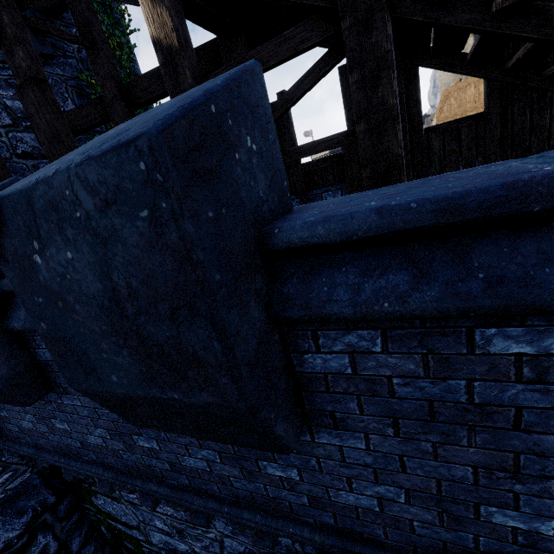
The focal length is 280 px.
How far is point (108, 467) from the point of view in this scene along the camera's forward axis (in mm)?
3432

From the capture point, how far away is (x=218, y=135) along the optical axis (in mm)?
1256

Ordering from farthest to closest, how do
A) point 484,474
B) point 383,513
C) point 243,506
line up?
point 243,506, point 383,513, point 484,474

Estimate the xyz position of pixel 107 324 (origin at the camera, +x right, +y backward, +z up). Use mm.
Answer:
(-844, -1382, -235)

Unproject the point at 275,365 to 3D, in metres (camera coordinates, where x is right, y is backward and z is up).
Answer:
(-0.01, -1.53, -0.49)

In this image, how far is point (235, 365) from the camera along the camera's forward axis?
3.96 ft

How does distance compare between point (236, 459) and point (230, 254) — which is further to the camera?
point (236, 459)

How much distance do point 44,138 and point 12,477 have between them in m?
6.33

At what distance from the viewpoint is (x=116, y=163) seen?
994mm

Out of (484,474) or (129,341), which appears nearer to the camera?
(129,341)

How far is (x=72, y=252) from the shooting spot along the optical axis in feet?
4.18

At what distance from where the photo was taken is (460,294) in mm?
1175

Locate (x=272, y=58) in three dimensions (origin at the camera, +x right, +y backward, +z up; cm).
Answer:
(-5, -274, 216)

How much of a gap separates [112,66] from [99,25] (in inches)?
25.0

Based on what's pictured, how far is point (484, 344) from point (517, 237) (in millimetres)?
495

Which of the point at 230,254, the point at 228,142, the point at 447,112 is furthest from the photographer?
the point at 447,112

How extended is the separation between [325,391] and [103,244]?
4.77ft

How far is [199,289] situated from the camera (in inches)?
42.7

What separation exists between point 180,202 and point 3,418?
544cm

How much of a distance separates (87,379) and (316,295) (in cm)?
147

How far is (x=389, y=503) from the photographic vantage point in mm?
1905

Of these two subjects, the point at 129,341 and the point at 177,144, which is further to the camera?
the point at 129,341

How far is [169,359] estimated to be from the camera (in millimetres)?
1311
